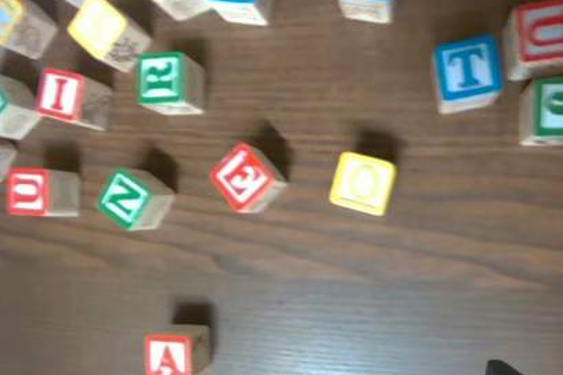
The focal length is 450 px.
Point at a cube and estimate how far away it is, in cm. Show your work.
Pixel: (365, 173)
Endpoints: (334, 176), (391, 191)
Span in the image = √((391 − 334)² + (191 − 176)²) = 59 px
Physical span ≈ 3.2 cm
Depth = focal length × physical span / span in the image = 450 × 3.2 / 59 = 24.4 cm
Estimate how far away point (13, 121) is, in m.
0.304
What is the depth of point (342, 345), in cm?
28.8
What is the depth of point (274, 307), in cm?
29.5
